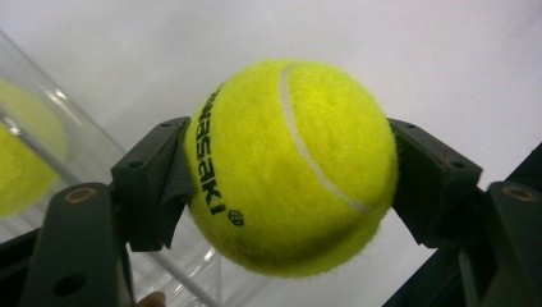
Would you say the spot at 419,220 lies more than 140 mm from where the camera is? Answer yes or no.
No
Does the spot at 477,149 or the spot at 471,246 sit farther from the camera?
spot at 477,149
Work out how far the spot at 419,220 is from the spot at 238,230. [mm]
48
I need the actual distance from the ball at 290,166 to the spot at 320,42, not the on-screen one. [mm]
152
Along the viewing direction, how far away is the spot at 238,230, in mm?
63
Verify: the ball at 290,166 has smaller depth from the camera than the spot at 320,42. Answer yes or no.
Yes
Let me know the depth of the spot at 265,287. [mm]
194
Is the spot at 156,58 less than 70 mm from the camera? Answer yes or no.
No
